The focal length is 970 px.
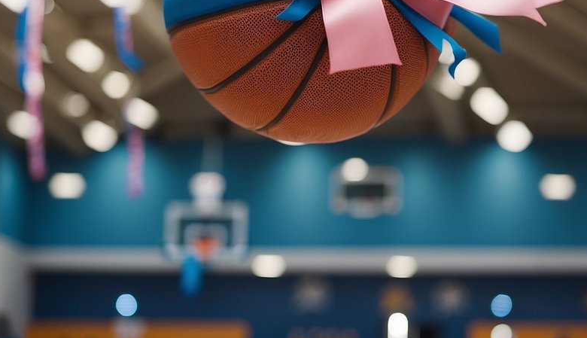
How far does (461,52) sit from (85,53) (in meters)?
16.5

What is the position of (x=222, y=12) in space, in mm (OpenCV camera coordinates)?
(-148, -325, 1998)

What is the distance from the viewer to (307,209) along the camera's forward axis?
23.8m

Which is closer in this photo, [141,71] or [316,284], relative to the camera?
[141,71]

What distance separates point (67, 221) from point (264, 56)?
23306 mm

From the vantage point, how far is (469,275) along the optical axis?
24.8 metres

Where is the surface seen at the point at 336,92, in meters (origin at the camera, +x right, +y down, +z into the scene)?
(0.09, -0.16, 2.02)

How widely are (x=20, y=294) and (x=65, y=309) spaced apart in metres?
1.45

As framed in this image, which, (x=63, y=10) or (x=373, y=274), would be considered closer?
(x=63, y=10)

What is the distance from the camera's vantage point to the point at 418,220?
2365cm

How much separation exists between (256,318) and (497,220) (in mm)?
6597

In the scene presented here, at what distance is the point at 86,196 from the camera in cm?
2455

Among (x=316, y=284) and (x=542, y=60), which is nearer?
(x=542, y=60)

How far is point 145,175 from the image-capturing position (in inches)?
963

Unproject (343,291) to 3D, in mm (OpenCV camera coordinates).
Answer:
(1276, 3140, 25009)

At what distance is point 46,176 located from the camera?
981 inches

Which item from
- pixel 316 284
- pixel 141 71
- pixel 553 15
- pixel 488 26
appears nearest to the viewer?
pixel 488 26

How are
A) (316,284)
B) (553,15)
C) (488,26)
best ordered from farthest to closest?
(316,284)
(553,15)
(488,26)

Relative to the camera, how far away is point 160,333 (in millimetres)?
25089

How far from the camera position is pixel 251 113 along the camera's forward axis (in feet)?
7.00

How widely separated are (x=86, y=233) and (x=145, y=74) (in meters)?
5.76

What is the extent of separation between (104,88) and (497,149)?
32.5 ft

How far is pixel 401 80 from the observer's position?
2078mm
